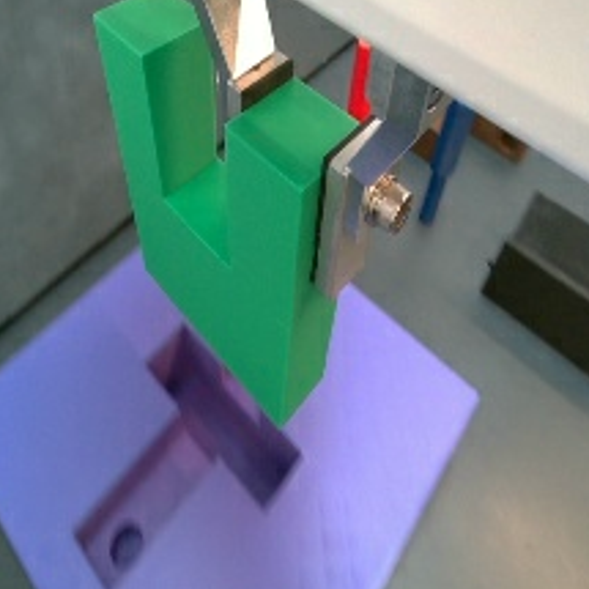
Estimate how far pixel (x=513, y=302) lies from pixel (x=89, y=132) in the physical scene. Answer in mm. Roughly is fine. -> 380 mm
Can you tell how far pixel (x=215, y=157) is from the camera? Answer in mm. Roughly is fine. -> 199 mm
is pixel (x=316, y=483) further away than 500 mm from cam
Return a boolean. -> false
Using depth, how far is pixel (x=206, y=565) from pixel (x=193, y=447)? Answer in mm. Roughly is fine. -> 63 mm
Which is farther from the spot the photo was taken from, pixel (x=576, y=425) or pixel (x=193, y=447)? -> pixel (x=576, y=425)
